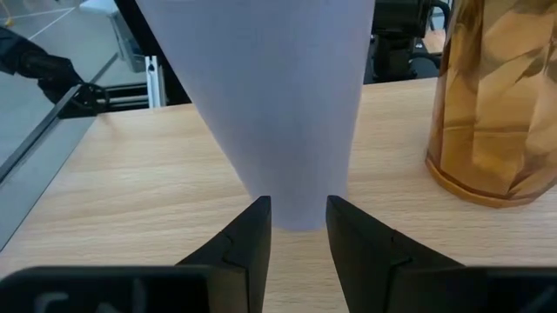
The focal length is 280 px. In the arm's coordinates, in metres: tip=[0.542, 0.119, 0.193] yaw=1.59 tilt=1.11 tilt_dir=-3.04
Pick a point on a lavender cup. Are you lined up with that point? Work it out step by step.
Lavender cup: pixel (271, 96)
Where the gripper would land if lowered vertically: (314, 263)
Error right in the picture ~ -0.005 m
Error up in the picture ~ 0.015 m
Picture right, in the arm's axes = (cos(yaw), sin(yaw)) = (cos(1.59), sin(1.59)) = (-0.019, 1.000)
Picture up, in the arm's axes = (-sin(yaw), cos(yaw)) = (-1.000, -0.019)
Move = error right * picture right + error up * picture up = -0.005 * (-0.019, 1.000) + 0.015 * (-1.000, -0.019) = (-0.015, -0.005) m
New position = tip + move = (0.542, 0.119) + (-0.015, -0.005) = (0.527, 0.114) m
Length of the move = sqrt((-0.015)**2 + (-0.005)**2) = 0.016 m
Lined up (within 0.02 m)? 0.016 < 0.02, so yes
